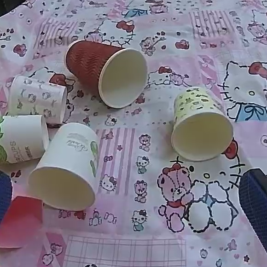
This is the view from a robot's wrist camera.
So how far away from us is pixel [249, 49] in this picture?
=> Roughly 0.457 meters from the viewpoint.
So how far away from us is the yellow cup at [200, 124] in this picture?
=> Roughly 0.303 meters from the viewpoint.
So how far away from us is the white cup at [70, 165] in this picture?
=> Roughly 0.263 meters from the viewpoint.
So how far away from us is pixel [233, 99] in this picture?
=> Roughly 0.388 meters from the viewpoint.
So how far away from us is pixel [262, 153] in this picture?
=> Roughly 0.316 meters from the viewpoint.
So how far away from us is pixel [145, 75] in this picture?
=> Roughly 0.414 meters from the viewpoint.
